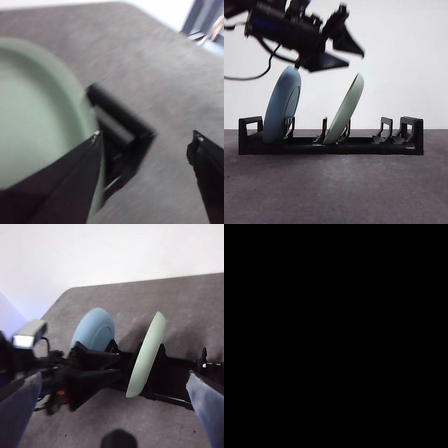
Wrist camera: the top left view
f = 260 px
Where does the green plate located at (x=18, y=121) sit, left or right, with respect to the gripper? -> In this image, the green plate located at (x=18, y=121) sits on the gripper's left.
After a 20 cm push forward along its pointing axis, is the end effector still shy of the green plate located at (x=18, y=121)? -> No.
